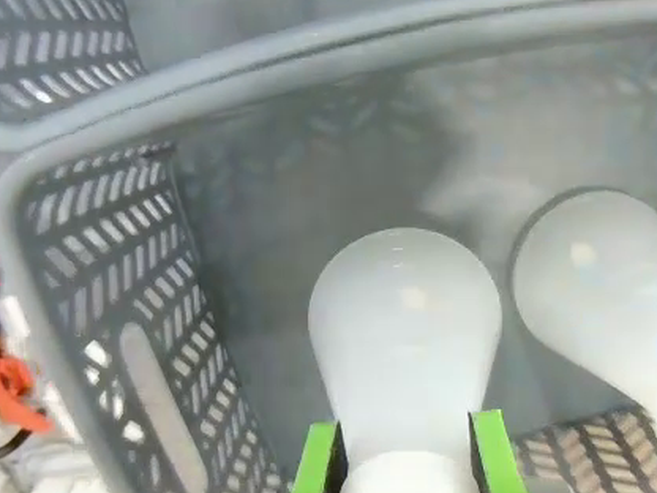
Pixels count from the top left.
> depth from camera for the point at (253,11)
24.0 cm.
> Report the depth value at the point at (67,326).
17.2 cm.
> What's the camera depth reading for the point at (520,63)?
24.0 cm.
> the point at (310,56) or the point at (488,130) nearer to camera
The point at (310,56).
